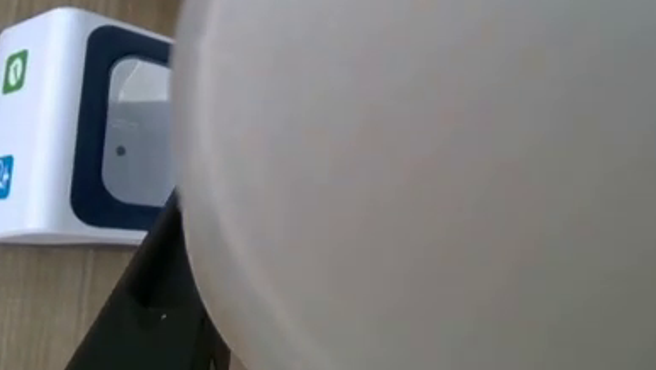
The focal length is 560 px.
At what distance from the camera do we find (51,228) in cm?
20.7

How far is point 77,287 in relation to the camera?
0.246m

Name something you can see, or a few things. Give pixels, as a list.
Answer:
- scanner (85, 129)

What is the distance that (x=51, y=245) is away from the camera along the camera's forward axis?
230 mm

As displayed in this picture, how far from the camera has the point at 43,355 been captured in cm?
23.3
